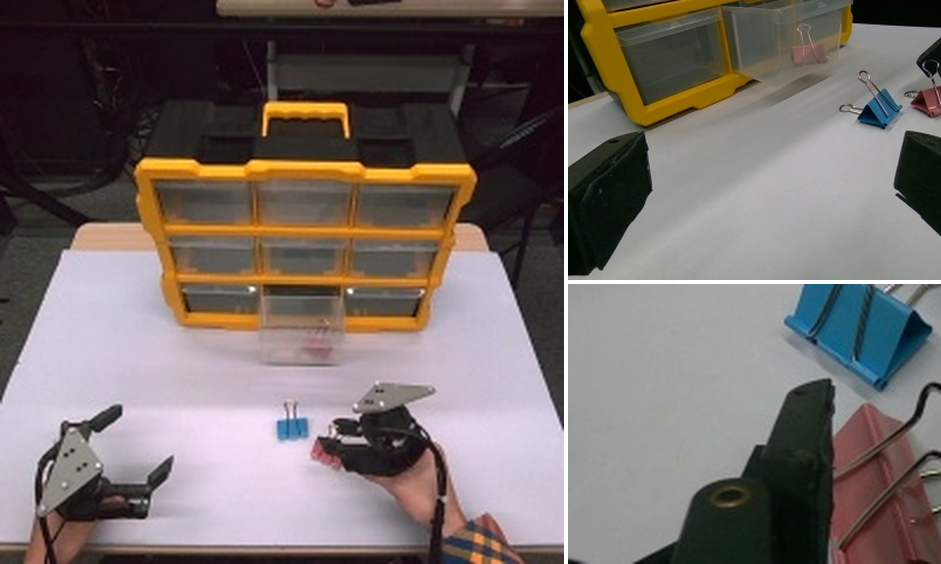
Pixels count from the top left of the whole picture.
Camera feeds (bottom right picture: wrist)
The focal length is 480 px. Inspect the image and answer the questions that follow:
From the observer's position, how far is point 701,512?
0.07m

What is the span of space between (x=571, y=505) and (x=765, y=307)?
3.58 inches

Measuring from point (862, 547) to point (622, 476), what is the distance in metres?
0.08

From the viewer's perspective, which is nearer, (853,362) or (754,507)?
(754,507)

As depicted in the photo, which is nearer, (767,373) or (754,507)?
(754,507)

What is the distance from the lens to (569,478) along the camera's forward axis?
0.17m

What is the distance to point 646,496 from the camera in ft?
0.52

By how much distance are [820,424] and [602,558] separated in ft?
0.32

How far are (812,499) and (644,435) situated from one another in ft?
0.35

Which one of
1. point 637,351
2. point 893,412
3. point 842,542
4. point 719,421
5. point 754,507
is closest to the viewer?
point 754,507

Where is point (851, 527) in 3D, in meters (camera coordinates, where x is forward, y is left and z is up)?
(0.119, -0.024, -0.026)

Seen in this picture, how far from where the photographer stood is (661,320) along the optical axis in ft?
0.63

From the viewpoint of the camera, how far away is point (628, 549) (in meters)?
0.15

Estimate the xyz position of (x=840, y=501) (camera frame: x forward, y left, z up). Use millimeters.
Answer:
(124, -23, -20)

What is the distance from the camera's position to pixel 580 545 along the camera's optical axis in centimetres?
15.8

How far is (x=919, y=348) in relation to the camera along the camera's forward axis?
5.78 inches

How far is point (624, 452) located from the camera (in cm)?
16.8
